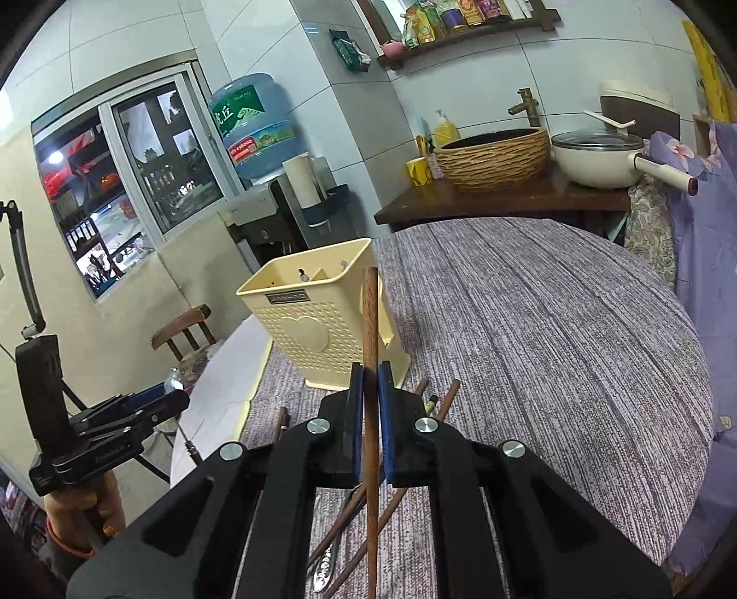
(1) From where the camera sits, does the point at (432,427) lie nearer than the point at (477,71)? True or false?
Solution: true
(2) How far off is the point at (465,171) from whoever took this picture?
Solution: Approximately 27.8 inches.
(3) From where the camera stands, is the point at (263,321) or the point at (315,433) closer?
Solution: The point at (315,433) is nearer the lens.
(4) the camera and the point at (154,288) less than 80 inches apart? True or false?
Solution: true
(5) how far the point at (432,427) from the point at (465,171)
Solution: They're about 30.9 inches apart.
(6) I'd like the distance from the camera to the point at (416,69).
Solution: It's roughly 34.6 inches from the lens.
